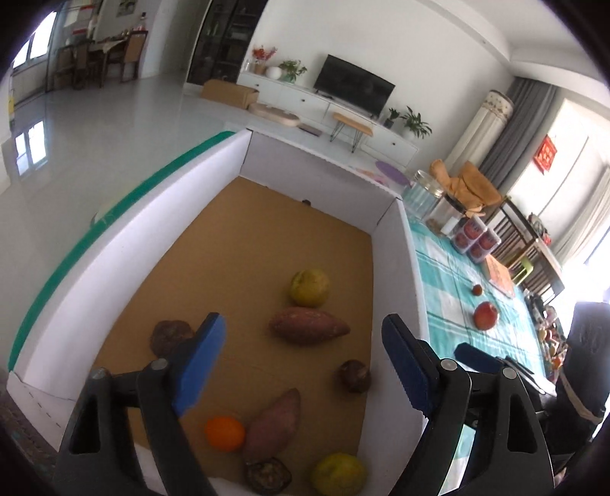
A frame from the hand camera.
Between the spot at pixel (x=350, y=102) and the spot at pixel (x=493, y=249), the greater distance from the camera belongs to the spot at pixel (x=350, y=102).
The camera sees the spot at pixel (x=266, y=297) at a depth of 27.7 cm.
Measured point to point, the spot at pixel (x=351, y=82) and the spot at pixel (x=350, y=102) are 25.7 cm apart.
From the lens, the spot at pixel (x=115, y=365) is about 15.3 cm away.
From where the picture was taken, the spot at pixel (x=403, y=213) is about 36.1 cm away.
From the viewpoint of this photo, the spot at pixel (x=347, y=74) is 211.8 cm away.
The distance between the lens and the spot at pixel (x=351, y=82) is 217.3 cm.
